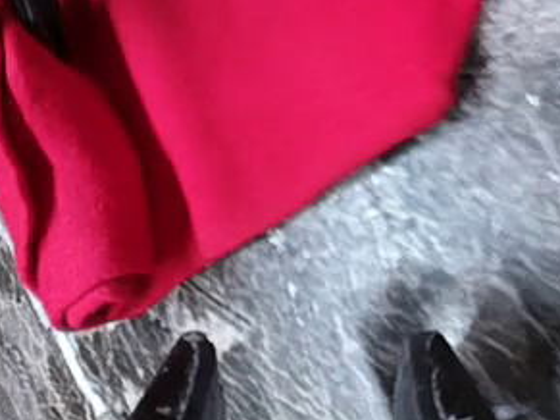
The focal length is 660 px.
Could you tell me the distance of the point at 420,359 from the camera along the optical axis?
0.248ft

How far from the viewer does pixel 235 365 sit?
0.127 metres

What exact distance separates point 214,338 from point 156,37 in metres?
0.061

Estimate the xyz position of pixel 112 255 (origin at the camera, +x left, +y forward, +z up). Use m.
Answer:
(0.030, 0.116, -0.008)

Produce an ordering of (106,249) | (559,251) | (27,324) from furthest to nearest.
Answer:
1. (27,324)
2. (106,249)
3. (559,251)

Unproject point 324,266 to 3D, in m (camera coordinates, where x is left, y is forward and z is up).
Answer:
(-0.008, 0.114, -0.010)

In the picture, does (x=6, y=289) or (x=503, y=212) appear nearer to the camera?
(x=503, y=212)

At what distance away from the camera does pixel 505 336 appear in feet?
0.314

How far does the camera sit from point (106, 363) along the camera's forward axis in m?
0.151

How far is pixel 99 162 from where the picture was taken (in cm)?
12.2

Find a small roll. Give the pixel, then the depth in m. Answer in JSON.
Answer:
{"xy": [66, 193], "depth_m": 0.120}

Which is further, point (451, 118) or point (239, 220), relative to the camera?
point (239, 220)

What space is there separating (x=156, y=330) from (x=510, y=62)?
0.091 meters

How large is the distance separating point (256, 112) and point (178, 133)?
0.019m

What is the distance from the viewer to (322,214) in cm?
11.4

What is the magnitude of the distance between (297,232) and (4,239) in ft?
0.324

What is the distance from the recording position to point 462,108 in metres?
0.098

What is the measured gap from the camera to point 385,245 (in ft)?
0.351
